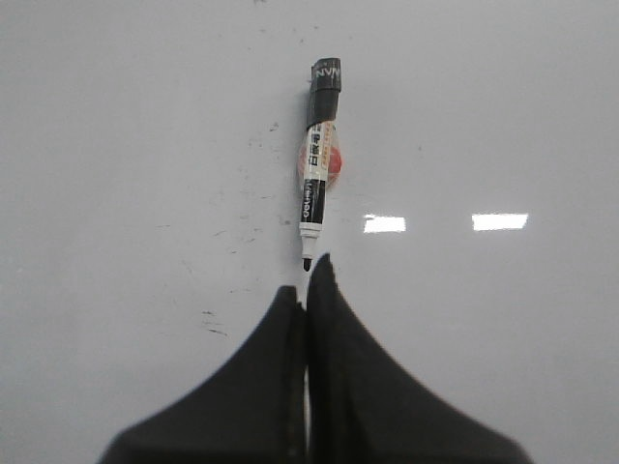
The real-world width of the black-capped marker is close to 16 mm.
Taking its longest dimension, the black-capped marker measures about 138 mm.
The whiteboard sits 338 mm from the camera.
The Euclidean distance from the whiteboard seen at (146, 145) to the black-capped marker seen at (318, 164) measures 127 mm.
